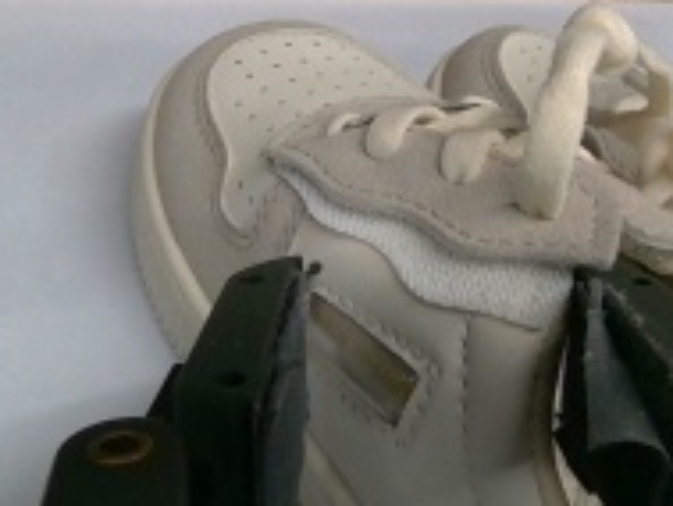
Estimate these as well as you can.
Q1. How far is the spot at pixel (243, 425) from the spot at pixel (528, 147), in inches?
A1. They're about 1.9 in apart.

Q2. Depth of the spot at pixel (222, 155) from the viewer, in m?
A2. I'd say 0.144 m.

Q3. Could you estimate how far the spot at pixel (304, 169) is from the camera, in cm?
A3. Close to 12.4 cm.

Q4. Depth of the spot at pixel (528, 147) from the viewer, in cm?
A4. I'd estimate 9.4 cm.

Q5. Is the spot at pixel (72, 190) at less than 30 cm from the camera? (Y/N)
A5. Y

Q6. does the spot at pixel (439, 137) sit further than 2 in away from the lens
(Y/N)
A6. Y

